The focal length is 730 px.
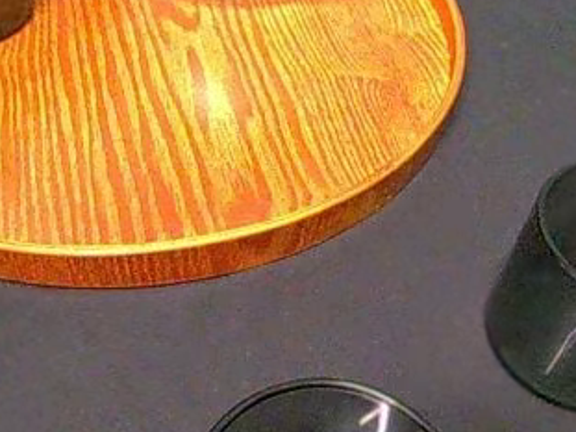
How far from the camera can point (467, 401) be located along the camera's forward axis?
0.796 feet

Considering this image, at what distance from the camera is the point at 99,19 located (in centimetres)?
37.5

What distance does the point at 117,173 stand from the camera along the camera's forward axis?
301mm

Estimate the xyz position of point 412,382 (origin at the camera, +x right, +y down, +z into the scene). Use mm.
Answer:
(43, 57, 246)

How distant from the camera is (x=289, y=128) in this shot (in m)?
0.33

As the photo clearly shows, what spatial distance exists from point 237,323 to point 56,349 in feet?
0.20

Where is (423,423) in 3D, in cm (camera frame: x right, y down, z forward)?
(3.3, 5.1, 17.6)

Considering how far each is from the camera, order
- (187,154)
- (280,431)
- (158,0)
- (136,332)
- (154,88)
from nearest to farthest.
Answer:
(280,431) → (136,332) → (187,154) → (154,88) → (158,0)

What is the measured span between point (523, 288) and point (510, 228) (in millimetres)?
70

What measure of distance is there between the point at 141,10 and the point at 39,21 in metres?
0.05

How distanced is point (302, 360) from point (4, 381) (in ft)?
0.33

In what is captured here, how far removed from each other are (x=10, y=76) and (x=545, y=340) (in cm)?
25.7

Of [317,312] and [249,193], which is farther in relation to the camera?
[249,193]

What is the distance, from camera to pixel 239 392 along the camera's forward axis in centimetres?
24.0

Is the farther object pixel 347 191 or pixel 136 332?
pixel 347 191

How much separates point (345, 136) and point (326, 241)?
0.197ft

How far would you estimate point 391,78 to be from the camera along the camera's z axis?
35.7 centimetres

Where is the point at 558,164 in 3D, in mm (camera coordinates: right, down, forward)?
(122, -23, 330)

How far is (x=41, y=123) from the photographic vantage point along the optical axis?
31.9cm

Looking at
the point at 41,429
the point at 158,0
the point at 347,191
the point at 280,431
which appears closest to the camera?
the point at 280,431

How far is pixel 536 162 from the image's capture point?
1.081 feet

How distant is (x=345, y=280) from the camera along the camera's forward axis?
27.5 cm

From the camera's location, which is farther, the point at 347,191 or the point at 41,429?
the point at 347,191
